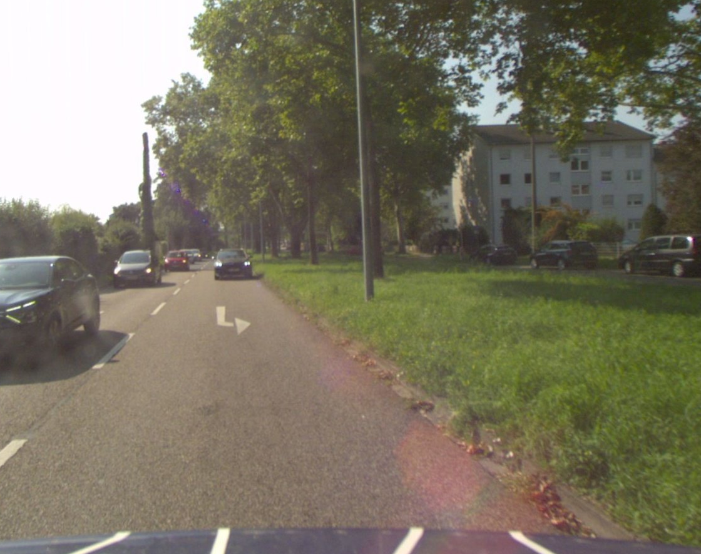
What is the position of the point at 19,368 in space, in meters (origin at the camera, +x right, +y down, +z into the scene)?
(-4.86, 1.36, 7.57)

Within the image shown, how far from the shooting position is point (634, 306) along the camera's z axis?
11.6m

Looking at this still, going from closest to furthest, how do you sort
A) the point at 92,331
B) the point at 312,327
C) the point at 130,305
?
the point at 92,331 → the point at 312,327 → the point at 130,305

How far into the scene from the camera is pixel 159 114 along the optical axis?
42564 mm

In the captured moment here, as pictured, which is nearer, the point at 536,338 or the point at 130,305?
the point at 536,338

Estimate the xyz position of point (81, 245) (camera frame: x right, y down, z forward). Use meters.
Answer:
(-11.45, -1.29, 22.20)

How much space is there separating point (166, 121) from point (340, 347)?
1563 inches

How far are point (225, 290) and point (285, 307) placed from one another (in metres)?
6.45

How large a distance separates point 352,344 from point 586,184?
7004cm

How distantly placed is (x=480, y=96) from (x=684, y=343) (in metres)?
14.0

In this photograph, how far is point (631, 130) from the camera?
72384mm

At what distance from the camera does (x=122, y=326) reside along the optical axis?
38.4 ft

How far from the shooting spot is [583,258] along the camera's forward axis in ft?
110

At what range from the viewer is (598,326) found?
8.83 m

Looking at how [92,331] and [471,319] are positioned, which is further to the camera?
[92,331]

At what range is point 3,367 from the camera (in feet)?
25.0

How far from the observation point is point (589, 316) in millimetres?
9760

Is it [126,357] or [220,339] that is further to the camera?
[220,339]

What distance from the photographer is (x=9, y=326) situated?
6.78 m

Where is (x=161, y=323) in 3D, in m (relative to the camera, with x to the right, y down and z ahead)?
(-4.28, 1.05, 12.16)

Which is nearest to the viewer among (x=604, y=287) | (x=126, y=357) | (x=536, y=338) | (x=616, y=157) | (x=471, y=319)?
(x=536, y=338)

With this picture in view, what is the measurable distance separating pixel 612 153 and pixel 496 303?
68.0 m

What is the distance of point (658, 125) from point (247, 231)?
151ft
